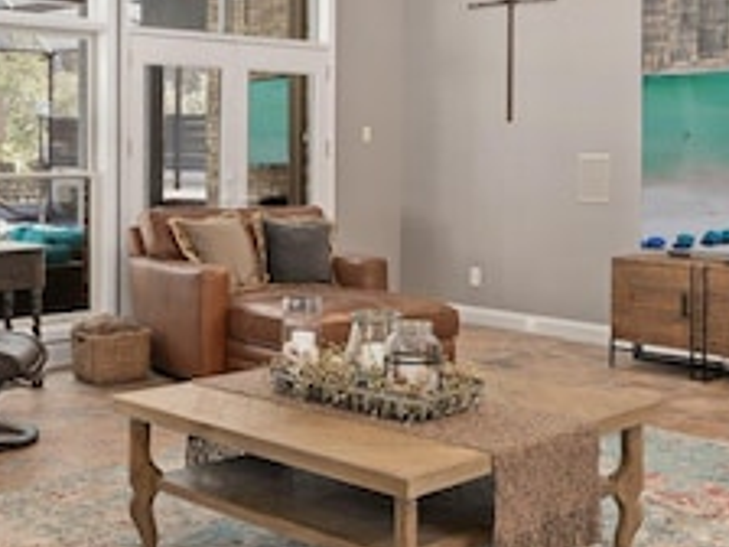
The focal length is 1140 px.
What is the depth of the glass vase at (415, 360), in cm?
359.2
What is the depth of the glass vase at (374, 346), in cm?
373.4
